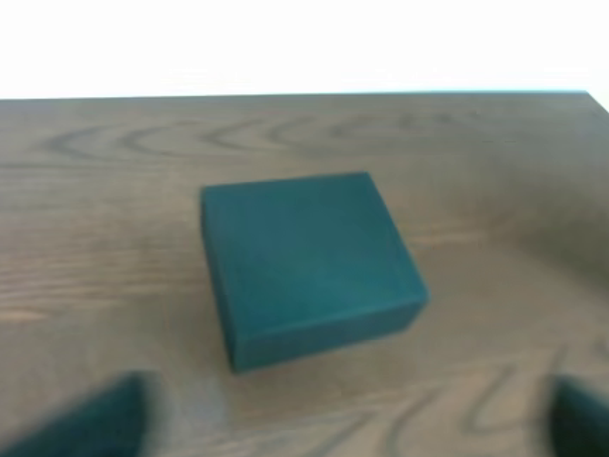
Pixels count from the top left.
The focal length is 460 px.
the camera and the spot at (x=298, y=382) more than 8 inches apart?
Yep.

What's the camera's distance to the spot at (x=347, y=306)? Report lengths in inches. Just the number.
17.4

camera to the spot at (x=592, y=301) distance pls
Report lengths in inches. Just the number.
23.8

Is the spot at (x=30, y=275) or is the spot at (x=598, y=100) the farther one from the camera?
spot at (x=598, y=100)

